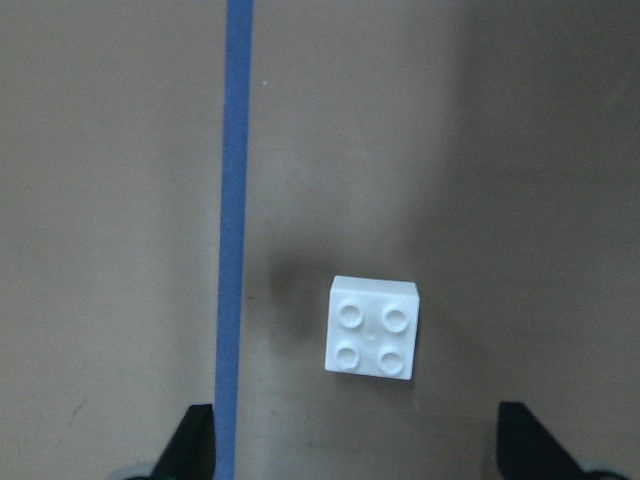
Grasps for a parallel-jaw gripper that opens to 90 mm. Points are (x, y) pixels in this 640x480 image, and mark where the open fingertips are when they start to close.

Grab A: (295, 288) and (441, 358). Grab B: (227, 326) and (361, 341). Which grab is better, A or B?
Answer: A

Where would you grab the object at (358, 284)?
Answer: [[303, 316], [442, 326]]

